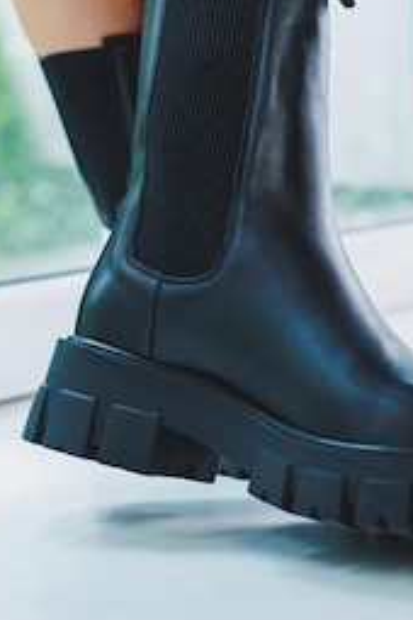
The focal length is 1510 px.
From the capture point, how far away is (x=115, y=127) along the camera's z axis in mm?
916

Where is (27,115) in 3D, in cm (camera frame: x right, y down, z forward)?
(-29, -32, 247)

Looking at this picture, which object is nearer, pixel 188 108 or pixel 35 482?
pixel 188 108

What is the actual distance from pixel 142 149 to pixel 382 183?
1.21 meters

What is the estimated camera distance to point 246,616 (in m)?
0.68

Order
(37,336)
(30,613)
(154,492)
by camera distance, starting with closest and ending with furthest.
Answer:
(30,613) → (154,492) → (37,336)

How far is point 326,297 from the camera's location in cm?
75

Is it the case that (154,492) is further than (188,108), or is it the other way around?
(154,492)

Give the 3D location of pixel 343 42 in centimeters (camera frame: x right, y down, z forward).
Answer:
(18, -34, 191)

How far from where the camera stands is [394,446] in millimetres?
703

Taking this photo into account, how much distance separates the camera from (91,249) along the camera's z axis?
1861 millimetres

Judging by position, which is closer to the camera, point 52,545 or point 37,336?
point 52,545

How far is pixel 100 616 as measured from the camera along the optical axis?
68 cm

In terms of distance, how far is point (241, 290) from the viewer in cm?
76

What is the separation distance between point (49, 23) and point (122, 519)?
0.31 meters

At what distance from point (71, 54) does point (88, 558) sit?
0.32 m

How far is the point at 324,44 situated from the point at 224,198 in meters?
0.10

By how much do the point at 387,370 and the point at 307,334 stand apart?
0.04 metres

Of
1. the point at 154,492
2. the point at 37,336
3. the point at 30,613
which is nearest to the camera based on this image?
the point at 30,613

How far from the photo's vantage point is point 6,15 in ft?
7.64

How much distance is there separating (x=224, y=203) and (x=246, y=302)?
0.05m

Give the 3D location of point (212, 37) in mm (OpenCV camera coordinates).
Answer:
(3, -138, 761)

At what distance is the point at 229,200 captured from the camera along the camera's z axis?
0.76m
